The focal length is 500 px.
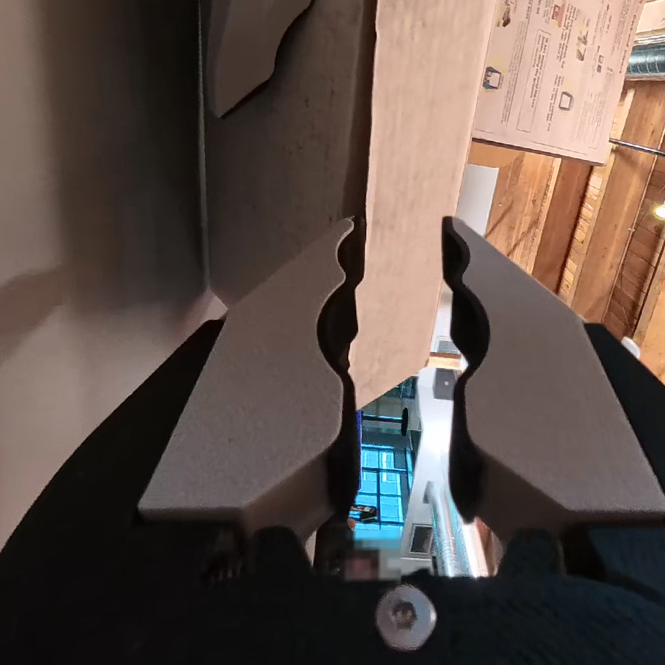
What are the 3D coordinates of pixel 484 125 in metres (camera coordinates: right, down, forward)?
(0.198, -0.266, 0.593)

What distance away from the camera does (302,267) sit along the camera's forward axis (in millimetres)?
109

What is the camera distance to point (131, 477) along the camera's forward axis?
0.244 ft

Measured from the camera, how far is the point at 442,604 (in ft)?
0.176

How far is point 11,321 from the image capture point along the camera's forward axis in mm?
120

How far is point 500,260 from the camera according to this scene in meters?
0.105

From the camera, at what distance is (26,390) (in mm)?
130

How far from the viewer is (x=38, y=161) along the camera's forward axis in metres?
0.117

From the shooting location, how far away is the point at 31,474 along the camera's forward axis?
0.461ft

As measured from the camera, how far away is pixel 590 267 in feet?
14.998

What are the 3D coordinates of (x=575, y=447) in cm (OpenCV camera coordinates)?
(3.5, 1.6, 6.9)

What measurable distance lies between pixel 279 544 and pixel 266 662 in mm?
13

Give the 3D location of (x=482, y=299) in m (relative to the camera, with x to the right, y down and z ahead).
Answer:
(0.031, -0.007, 0.096)

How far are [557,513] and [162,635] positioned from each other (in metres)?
0.045
